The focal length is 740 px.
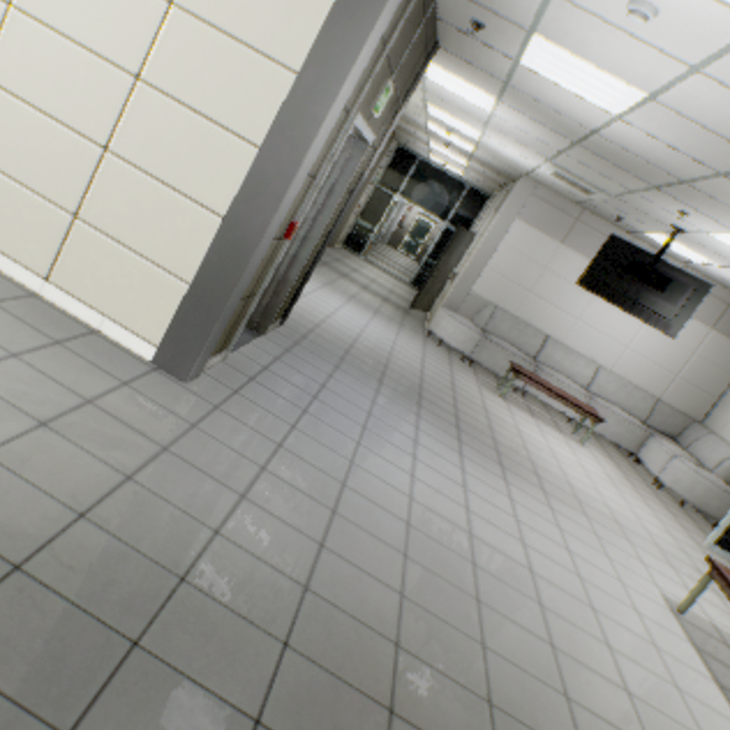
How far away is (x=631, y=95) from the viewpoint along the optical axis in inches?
236

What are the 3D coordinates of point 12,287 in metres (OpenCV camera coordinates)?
(-2.43, -0.53, 4.83)

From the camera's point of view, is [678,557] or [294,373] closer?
[294,373]

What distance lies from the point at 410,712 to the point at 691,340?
12.3 meters

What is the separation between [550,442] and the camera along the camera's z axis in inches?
426

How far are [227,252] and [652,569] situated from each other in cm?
523

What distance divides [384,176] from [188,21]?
17.4m

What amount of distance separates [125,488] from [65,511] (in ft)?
1.45

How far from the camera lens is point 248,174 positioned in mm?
4721

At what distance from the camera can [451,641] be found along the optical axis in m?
3.83

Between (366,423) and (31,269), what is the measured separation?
10.1ft

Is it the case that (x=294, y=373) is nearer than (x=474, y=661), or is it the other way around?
(x=474, y=661)

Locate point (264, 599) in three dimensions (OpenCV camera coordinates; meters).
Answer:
(-0.46, 1.04, 3.19)

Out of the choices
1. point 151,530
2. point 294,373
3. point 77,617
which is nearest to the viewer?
point 77,617

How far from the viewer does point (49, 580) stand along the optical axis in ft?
8.25

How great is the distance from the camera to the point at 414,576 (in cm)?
427

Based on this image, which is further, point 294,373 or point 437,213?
point 437,213

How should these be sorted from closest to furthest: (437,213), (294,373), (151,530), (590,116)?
(151,530) → (294,373) → (590,116) → (437,213)

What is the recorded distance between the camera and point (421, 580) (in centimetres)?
427

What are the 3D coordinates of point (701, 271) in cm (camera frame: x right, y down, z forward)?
(555, -155, 1328)

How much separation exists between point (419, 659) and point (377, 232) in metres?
18.7

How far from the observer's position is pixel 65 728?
2017 millimetres

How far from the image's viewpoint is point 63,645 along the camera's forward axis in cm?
229
